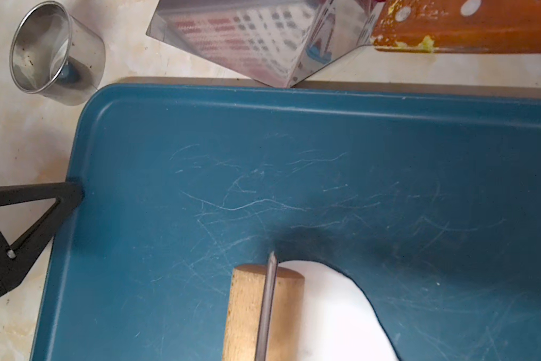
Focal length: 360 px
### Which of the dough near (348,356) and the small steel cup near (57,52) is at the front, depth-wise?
Pretty sure it's the dough.

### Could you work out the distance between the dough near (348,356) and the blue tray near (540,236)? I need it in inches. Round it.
It's about 4 inches.

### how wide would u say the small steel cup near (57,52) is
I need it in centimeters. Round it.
It measures about 8 centimeters.

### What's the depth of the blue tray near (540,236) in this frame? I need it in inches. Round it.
6 inches or so.

